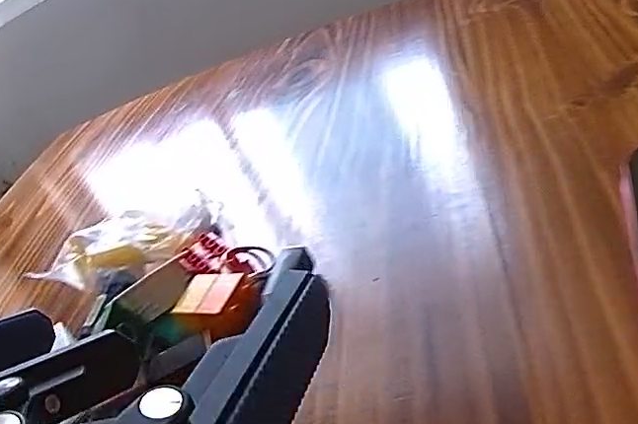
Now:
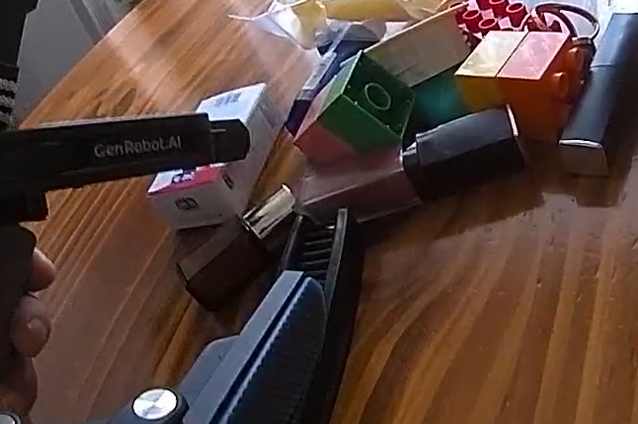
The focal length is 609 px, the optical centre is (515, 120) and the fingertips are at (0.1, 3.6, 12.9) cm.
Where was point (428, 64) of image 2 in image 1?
[162, 301]
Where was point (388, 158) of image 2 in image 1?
[136, 377]
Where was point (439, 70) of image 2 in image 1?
[169, 306]
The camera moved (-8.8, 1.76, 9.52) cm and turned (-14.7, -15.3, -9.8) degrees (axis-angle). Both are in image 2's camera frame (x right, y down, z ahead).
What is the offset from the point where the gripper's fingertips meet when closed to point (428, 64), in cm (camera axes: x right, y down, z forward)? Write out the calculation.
Same point in image 1: (162, 301)
Lens distortion: too large to triangulate
Estimated depth ≈ 25.5 cm
Right of the camera = (x - centre x) * depth / focal length = (428 - 515) * 25.5 / 609 = -3.6 cm
Down from the camera = (y - centre y) * depth / focal length = (64 - 120) * 25.5 / 609 = -2.3 cm
Offset = (right, down, depth) - fingertips = (-3.6, -2.3, 25.5) - (0.1, 3.6, 12.9) = (-3.7, -5.9, 12.6) cm
Between the fingers? no
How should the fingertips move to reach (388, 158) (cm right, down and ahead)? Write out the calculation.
Same point in image 1: (136, 377)
Lens distortion: too large to triangulate
Estimated depth ≈ 22.6 cm
Right of the camera = (x - centre x) * depth / focal length = (388 - 515) * 22.6 / 609 = -4.7 cm
Down from the camera = (y - centre y) * depth / focal length = (158 - 120) * 22.6 / 609 = 1.4 cm
Offset = (right, down, depth) - fingertips = (-4.7, 1.4, 22.6) - (0.1, 3.6, 12.9) = (-4.8, -2.2, 9.7) cm
Between the fingers? no
